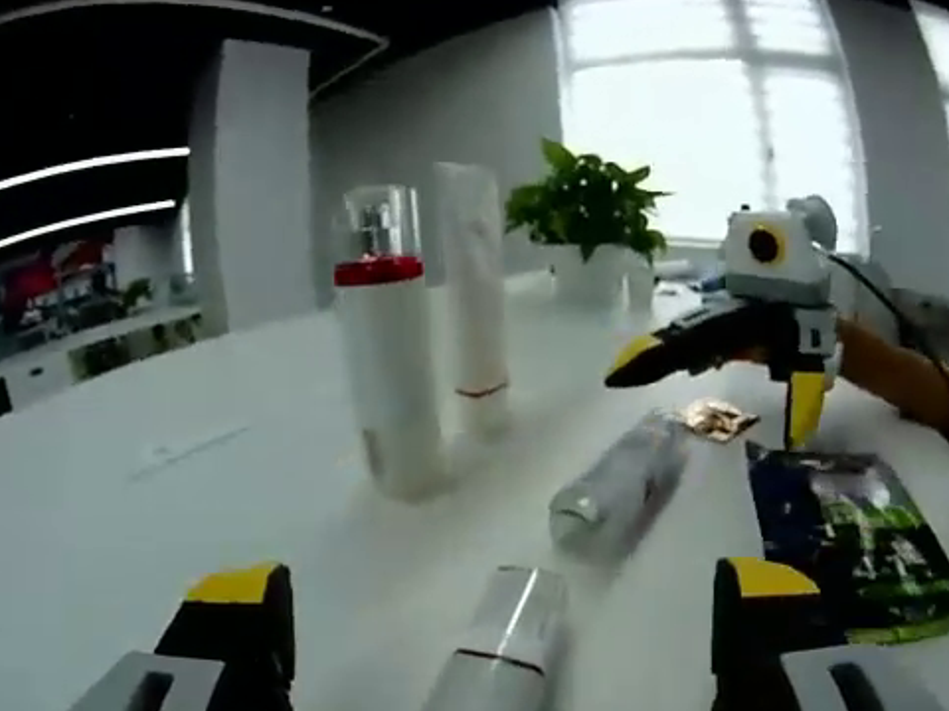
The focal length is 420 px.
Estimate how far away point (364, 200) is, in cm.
18.3
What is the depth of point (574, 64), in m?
2.029
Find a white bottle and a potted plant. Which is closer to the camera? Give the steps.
White bottle: at (382, 297), depth ≈ 19.1 cm
Potted plant: at (588, 212), depth ≈ 82.6 cm
Compare the depths: 19.1 < 82.6
Closer: white bottle
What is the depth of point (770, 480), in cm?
20.2
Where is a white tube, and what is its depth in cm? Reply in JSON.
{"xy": [469, 208], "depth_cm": 25.6}
